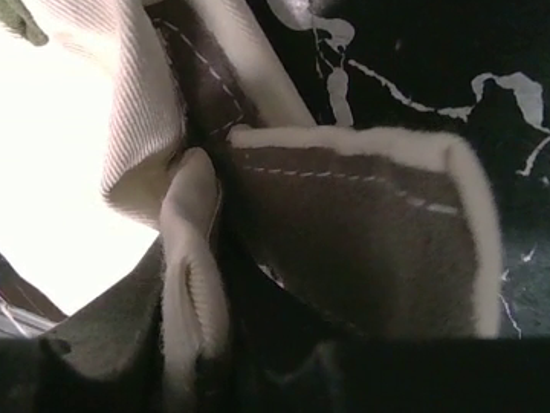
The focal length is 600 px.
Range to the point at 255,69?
~4.3 inches
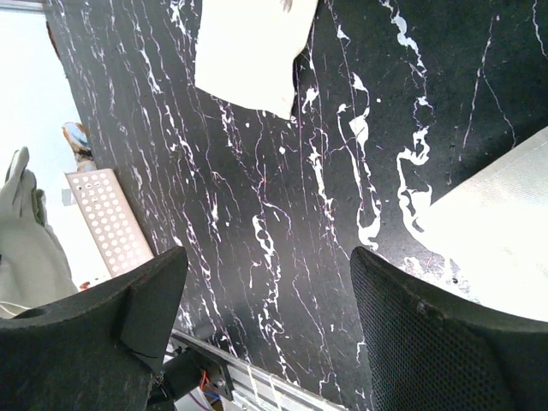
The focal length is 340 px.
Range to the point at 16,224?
~18.1 inches
